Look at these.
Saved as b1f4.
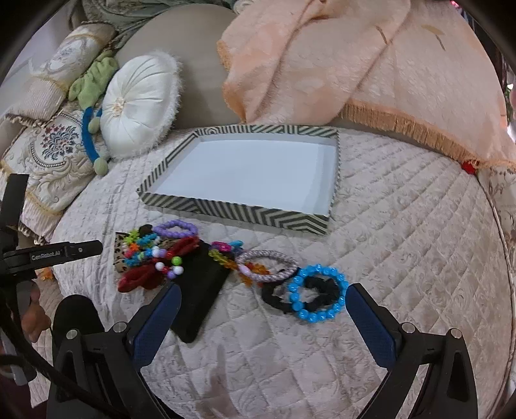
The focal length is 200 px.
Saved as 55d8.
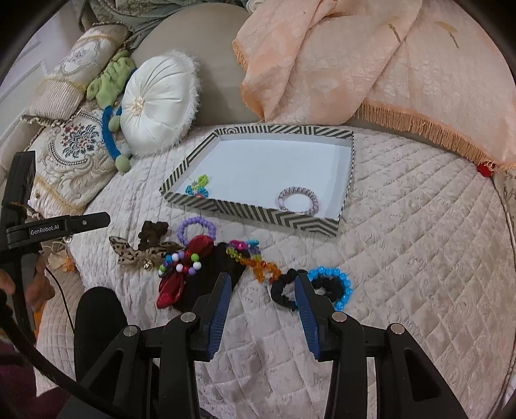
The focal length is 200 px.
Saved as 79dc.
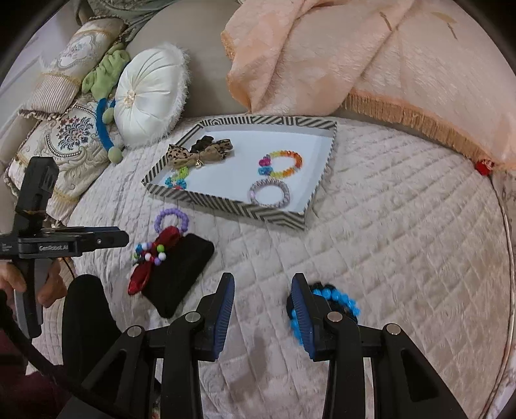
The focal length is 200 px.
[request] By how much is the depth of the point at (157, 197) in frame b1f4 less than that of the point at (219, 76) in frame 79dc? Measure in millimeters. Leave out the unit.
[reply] 169
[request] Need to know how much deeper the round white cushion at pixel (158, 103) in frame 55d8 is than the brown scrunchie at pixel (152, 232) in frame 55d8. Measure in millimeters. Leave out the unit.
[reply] 166
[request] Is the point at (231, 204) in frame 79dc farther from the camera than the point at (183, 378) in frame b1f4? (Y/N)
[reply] Y
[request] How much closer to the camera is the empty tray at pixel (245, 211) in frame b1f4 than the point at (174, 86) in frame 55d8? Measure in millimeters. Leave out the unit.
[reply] 185
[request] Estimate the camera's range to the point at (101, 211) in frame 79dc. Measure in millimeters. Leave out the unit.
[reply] 404
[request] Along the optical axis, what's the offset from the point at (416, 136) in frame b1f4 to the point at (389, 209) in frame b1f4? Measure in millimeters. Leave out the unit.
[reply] -80
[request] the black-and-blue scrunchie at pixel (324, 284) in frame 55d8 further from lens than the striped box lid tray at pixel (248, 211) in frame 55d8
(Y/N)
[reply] N
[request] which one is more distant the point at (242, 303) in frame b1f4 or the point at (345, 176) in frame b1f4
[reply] point at (345, 176) in frame b1f4
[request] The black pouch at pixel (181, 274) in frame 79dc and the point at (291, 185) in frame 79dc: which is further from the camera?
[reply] point at (291, 185) in frame 79dc
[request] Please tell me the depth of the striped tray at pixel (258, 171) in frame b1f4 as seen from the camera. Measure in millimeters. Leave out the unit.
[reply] 332
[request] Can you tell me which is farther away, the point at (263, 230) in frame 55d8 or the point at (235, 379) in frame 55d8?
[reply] point at (263, 230) in frame 55d8
